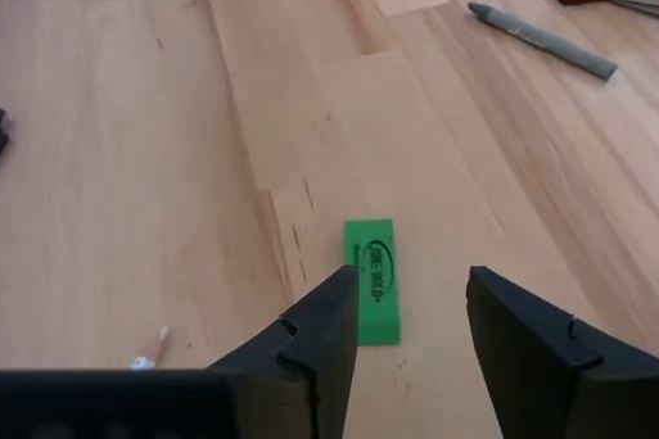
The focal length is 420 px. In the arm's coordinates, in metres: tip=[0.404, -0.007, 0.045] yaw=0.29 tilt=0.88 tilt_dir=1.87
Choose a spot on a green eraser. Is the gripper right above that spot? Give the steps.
Green eraser: at (371, 281)
Spot straight below the gripper: (407, 331)
Gap right in the image ≈ -0.013 m
Gap up in the image ≈ 0.017 m
Image right, in the arm's axes = (cos(yaw), sin(yaw)) = (cos(0.29), sin(0.29)) = (0.958, 0.286)
Image up, in the arm's axes = (-sin(yaw), cos(yaw)) = (-0.286, 0.958)
Move = gap right * image right + gap up * image up = -0.013 * (0.958, 0.286) + 0.017 * (-0.286, 0.958) = (-0.017, 0.013) m
Goal = tip + move = (0.404, -0.007) + (-0.017, 0.013) = (0.387, 0.006) m
Length of the move = sqrt((-0.017)^2 + 0.013^2) = 0.021 m
Lined up (within 0.02 m)? 0.021 >= 0.02, so no
